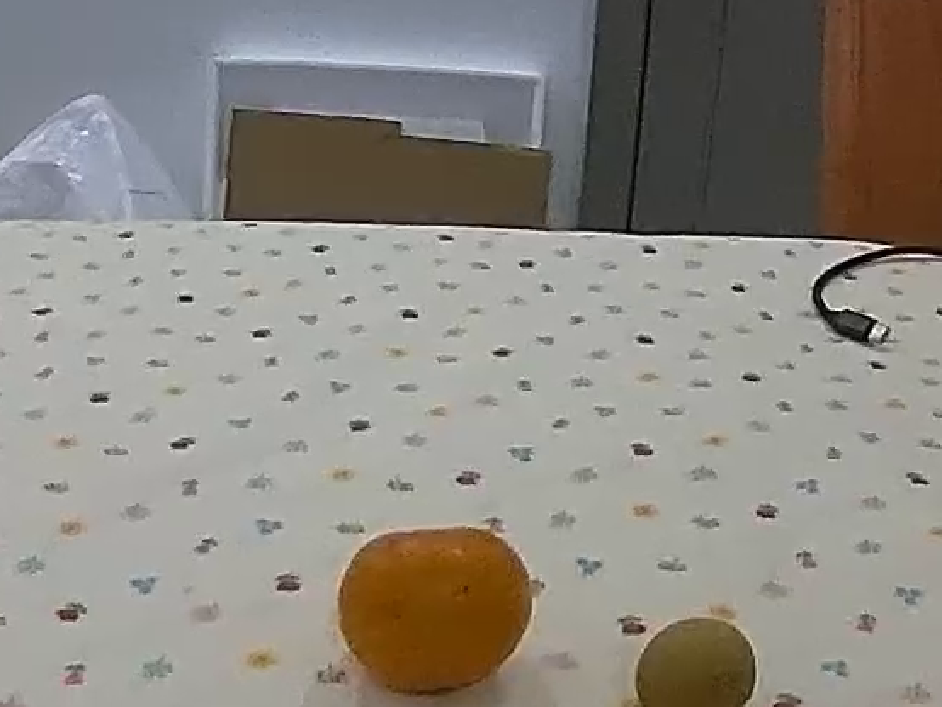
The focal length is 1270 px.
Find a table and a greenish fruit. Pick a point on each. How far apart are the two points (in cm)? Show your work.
Table: pixel (130, 403), depth ≈ 41.2 cm
Greenish fruit: pixel (694, 670), depth ≈ 27.7 cm
Offset across the image ≈ 17.4 cm
Depth offset = 41.2 - 27.7 = 13.5 cm
Total distance = √(offset across the image² + depth offset²) = √(17.4² + 13.5²) = 22.0 cm
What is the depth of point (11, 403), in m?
0.408
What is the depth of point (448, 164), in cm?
170.6
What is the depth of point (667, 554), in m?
0.348
